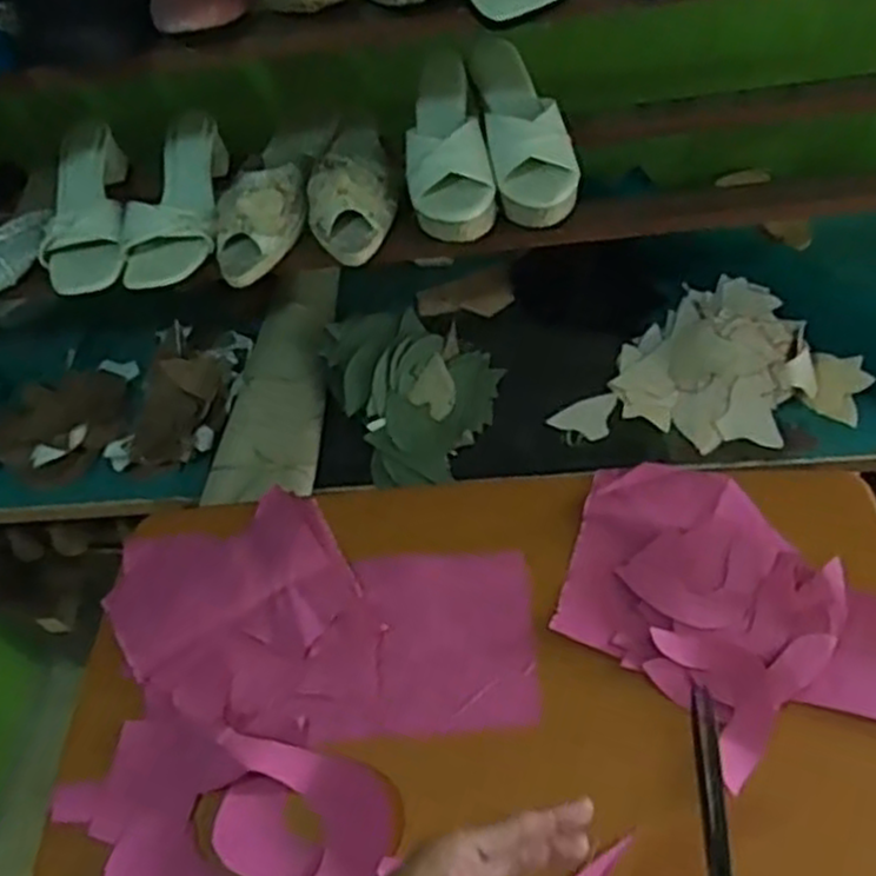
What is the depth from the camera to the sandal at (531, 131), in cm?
88.6
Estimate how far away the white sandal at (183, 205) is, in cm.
94.0
